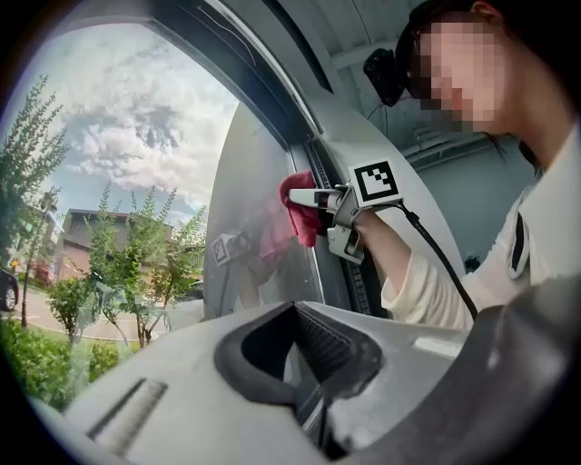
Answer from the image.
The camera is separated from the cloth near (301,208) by 0.25 meters.
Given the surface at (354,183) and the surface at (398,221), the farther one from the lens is the surface at (398,221).
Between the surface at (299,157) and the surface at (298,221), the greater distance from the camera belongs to the surface at (299,157).
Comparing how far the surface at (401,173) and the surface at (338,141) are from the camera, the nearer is the surface at (401,173).
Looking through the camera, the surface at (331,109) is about 0.55 meters away.
